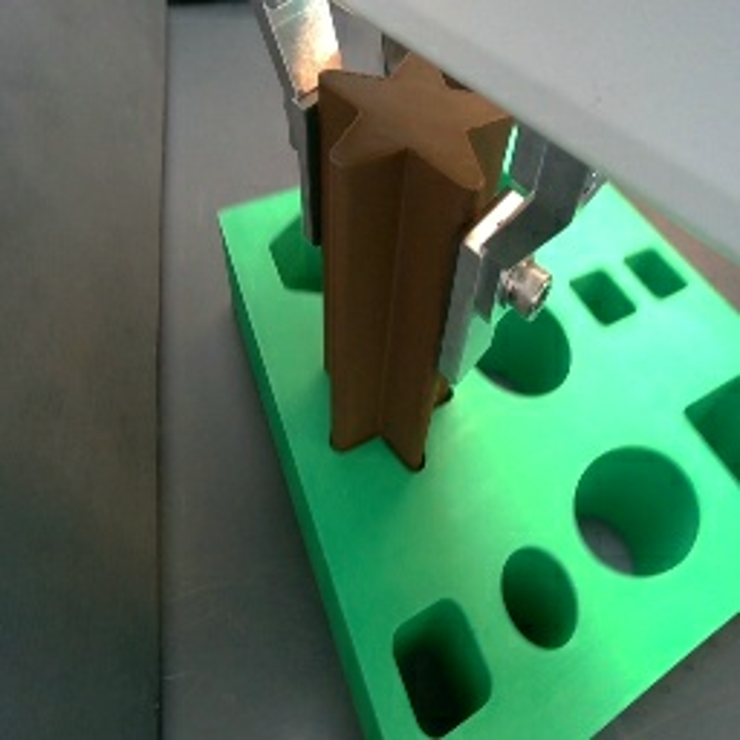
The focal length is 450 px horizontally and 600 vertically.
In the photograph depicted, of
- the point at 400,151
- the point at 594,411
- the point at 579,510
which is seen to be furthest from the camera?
the point at 579,510

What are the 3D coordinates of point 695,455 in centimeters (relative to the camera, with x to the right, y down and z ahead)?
(14.1, 2.6, 18.9)

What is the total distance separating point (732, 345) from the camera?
221 millimetres

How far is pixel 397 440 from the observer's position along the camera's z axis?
6.91 inches

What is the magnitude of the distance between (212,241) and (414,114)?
217 millimetres

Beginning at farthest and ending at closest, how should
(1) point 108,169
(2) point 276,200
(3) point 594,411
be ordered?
(1) point 108,169 → (2) point 276,200 → (3) point 594,411

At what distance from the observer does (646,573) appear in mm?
209

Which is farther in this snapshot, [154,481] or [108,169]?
[108,169]

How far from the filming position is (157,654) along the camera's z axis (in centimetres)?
18.4

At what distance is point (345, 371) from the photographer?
0.545ft

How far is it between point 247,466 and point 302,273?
0.093 meters

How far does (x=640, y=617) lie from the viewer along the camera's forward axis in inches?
6.15

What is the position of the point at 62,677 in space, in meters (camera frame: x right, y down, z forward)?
(-0.103, 0.078, 0.154)

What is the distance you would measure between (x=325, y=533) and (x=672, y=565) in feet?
0.462

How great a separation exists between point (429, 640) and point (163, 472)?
0.142m

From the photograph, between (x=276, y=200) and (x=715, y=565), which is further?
(x=276, y=200)

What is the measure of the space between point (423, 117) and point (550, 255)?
14.4 cm

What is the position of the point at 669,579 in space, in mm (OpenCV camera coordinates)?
(112, 56, 163)

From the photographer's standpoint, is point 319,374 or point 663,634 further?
point 319,374

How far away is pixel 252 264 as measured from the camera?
9.04 inches

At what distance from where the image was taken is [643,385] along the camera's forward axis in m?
0.205

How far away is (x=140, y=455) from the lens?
218 mm

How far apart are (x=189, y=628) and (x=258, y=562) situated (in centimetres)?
3.5
